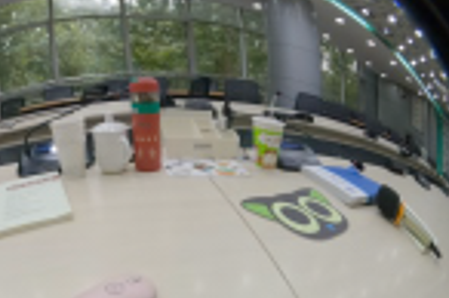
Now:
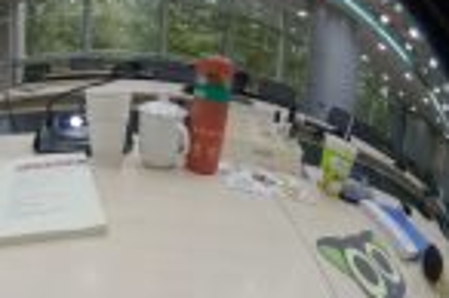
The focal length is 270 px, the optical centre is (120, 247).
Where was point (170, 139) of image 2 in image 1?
[118, 150]
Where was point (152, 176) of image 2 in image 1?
[108, 179]
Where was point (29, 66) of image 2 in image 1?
[4, 101]
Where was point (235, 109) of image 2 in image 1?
[175, 114]
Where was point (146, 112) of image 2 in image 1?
[97, 132]
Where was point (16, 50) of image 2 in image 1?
out of view
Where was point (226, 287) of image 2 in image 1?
[155, 237]
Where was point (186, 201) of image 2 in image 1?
[132, 191]
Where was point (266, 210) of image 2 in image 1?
[198, 188]
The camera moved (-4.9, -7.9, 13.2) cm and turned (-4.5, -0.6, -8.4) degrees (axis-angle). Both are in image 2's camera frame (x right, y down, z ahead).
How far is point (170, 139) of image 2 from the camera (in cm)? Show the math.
Same point in image 1: (118, 150)
Lens distortion: too large to triangulate
Depth by eye ≈ 42.3 cm
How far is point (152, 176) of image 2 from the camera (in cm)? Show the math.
Same point in image 1: (108, 179)
Lens distortion: small
With the camera's turn undone = (108, 179) rotated by (4.5, 0.6, 8.4) degrees = (122, 155)
Disparity in x = 122 - 152 = -30 px
Pixels from centre = 122 - 120 = 2 px
Depth = (focal length · move right - pixels from centre · move ahead) / disparity = (270 · (-4.9) - 2 · 13.2) / (-30) = (-1323 - 26.4) / (-30) = -1349.4 / (-30) = 45.0 cm
